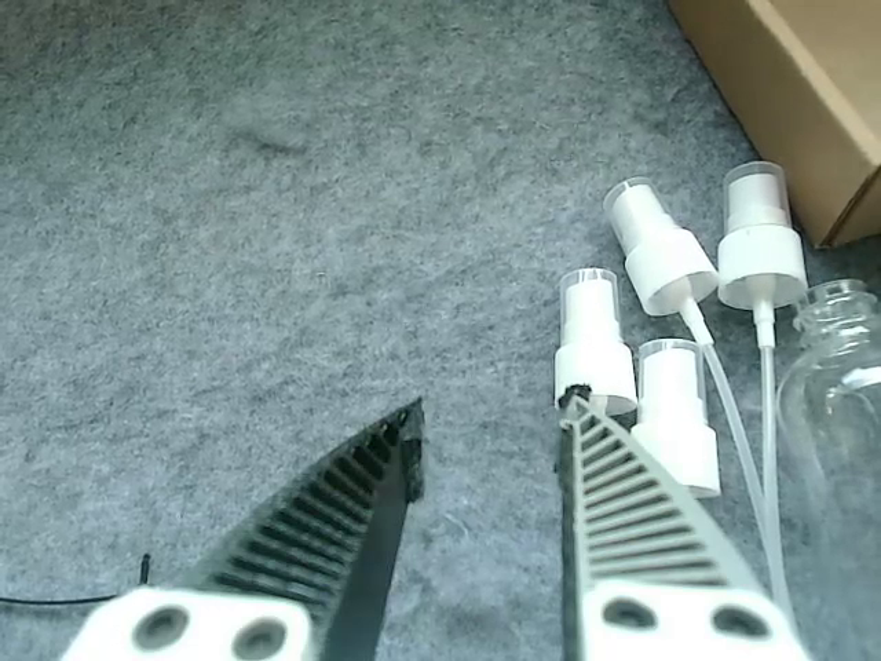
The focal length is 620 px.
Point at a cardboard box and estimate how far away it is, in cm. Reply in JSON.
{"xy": [793, 65], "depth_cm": 17.3}
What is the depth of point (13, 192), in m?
0.274
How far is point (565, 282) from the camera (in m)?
0.197
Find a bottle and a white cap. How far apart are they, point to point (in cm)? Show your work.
Bottle: at (830, 389), depth ≈ 17.8 cm
White cap: at (671, 430), depth ≈ 17.0 cm
Gap across the image ≈ 4.9 cm
Depth gap = 17.8 - 17.0 = 0.8 cm
Total distance = sqrt(gap across the image^2 + depth gap^2) = sqrt(4.9^2 + 0.8^2) = 5.0 cm
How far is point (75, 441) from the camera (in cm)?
22.1
